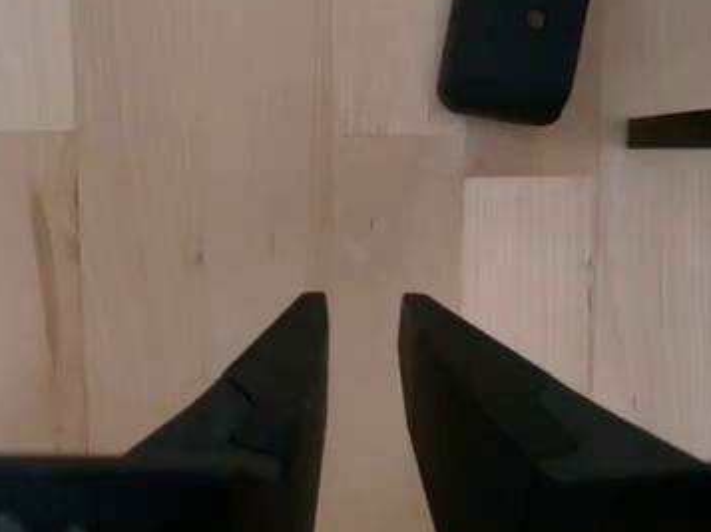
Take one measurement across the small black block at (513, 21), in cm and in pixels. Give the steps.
Real span ≈ 4.1 cm
Edges: (453, 10), (582, 34)
Span in pixels = √((582 − 453)² + (34 − 10)²) = 131 px
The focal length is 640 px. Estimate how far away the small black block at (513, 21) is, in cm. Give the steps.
Distance = focal length × real span / span in pixels = 640 × 4.1 / 131 = 20.0 cm
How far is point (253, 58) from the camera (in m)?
0.231
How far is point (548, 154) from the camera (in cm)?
23.0
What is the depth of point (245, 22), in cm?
23.0
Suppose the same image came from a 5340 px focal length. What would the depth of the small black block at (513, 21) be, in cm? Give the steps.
Distance = focal length × real span / span in pixels = 5340 × 4.1 / 131 = 167.1 cm
